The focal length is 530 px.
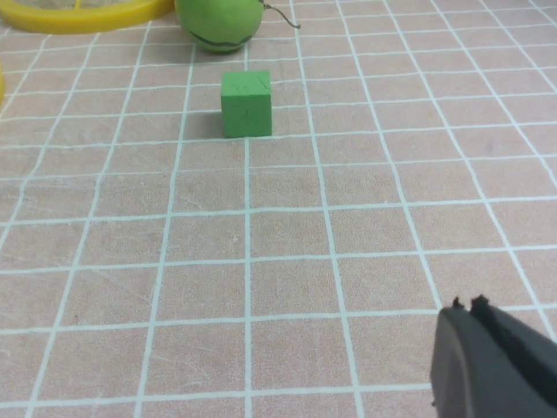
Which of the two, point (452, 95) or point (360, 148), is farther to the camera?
point (452, 95)

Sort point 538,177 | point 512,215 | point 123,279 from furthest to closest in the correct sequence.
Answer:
point 538,177, point 512,215, point 123,279

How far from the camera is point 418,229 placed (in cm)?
31.0

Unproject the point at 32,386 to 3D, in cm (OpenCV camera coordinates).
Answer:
(-11.3, 8.2, 23.8)

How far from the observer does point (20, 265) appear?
29.3cm

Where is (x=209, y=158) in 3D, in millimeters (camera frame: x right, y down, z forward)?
(-48, -35, 364)

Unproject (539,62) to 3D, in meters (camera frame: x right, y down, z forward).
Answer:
(0.218, -0.122, 0.452)

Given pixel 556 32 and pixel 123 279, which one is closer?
pixel 123 279

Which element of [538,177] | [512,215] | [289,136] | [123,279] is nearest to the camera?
[123,279]

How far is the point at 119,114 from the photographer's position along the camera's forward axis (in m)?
0.408

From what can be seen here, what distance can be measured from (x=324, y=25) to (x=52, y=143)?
11.08 inches

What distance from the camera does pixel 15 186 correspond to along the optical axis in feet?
1.131

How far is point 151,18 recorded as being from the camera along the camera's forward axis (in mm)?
535

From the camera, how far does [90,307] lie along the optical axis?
10.67 inches

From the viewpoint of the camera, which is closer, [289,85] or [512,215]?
[512,215]

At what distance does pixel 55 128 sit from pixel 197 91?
0.114 meters

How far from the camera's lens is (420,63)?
0.456m

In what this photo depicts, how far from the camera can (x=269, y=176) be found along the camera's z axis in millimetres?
349

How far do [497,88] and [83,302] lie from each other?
1.129 feet

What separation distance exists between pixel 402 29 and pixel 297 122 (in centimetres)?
18.3

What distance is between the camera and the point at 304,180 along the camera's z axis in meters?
0.344

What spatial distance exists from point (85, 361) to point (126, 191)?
0.411ft

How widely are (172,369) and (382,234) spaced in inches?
5.51
